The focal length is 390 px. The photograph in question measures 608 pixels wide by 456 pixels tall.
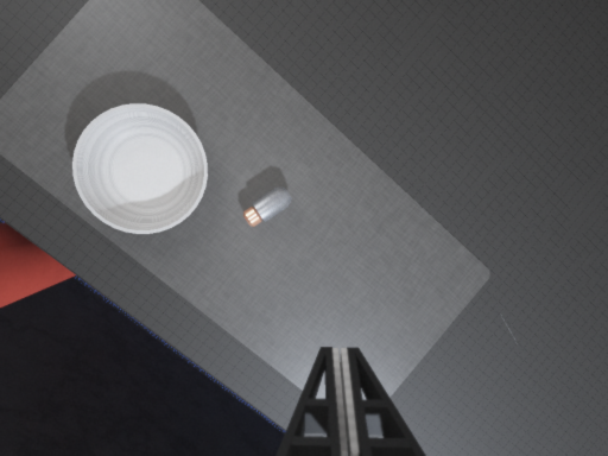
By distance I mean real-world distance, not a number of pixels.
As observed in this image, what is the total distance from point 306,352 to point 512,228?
0.263 meters

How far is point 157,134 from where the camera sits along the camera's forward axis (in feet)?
1.221

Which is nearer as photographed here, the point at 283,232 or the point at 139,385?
the point at 283,232

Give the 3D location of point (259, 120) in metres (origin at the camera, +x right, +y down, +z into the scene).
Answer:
(-0.044, -0.107, 0.389)

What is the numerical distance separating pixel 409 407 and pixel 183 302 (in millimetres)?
270

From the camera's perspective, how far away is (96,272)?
38.1 cm

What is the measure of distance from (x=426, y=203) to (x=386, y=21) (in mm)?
191

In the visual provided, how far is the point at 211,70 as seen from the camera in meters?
0.380

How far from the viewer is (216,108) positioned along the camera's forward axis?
383 mm

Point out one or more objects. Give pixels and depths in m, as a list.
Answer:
- plug (267,206): 0.374 m
- bowl (139,169): 0.374 m

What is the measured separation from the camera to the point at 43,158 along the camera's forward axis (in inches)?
14.43

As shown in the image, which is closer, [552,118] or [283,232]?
[283,232]

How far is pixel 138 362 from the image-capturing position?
100.0cm

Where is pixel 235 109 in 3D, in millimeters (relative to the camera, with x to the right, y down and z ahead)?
(-67, -116, 386)

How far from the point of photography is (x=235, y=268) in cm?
39.7

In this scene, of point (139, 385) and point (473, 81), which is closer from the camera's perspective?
point (473, 81)

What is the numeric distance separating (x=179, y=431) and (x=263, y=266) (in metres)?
0.684

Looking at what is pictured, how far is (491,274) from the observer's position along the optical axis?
43.4 centimetres
